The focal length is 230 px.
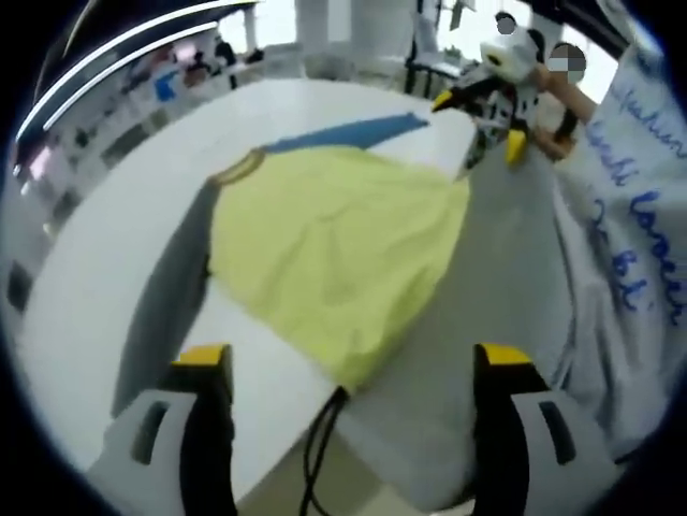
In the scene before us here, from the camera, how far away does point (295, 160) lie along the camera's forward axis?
0.41 meters

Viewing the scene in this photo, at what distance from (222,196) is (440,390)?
0.43m

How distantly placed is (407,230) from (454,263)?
0.08m

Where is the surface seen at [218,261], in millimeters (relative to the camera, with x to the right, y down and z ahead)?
(-177, 12, 267)

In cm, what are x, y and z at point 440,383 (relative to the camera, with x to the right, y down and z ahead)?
(9.0, 13.2, 19.2)

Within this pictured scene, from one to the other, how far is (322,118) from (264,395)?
61.7 cm

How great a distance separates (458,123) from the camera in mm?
577

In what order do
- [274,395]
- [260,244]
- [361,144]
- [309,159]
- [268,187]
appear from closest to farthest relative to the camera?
[274,395] < [260,244] < [268,187] < [309,159] < [361,144]

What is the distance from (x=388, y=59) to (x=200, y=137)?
213.8 cm

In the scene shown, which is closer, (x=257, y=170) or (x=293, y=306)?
(x=293, y=306)

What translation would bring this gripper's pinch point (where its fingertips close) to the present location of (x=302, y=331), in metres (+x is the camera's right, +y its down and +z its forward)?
(-0.049, 0.031, 0.099)

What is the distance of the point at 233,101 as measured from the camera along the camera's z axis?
73.3 cm

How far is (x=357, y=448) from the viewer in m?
0.15

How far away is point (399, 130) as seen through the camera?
49.9 cm

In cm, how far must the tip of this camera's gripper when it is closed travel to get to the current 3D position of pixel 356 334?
9.5

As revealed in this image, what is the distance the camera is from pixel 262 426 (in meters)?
0.16

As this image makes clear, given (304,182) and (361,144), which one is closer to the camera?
(304,182)

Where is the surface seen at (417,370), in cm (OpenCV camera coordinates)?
(6.5, 11.8, 20.1)

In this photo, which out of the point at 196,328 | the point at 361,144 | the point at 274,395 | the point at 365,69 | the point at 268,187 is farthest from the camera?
the point at 365,69

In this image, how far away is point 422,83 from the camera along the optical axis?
1.64m

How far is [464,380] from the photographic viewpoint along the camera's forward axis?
7.50 inches

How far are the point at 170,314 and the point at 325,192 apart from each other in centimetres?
29.2

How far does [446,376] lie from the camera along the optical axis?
0.20 metres

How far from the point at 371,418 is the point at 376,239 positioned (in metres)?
0.21

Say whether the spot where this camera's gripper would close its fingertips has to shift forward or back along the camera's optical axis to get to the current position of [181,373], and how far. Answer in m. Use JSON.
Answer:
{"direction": "back", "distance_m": 0.063}

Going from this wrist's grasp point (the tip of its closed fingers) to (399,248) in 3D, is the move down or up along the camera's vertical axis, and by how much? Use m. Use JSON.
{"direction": "up", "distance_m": 0.055}

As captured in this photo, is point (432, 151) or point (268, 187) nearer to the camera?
point (268, 187)
